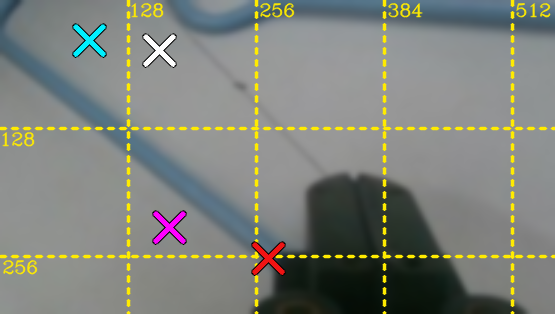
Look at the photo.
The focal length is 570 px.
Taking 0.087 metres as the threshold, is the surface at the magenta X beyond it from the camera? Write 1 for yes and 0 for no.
1
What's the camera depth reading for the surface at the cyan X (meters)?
The depth is 0.158 metres.
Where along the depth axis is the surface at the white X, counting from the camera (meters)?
Roughly 0.150 metres from the viewpoint.
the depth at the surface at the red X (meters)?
0.118 metres, roughly.
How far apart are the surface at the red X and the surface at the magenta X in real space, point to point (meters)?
Roughly 0.026 metres in a straight line.
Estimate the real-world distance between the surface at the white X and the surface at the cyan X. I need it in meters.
I'd say 0.023 metres.
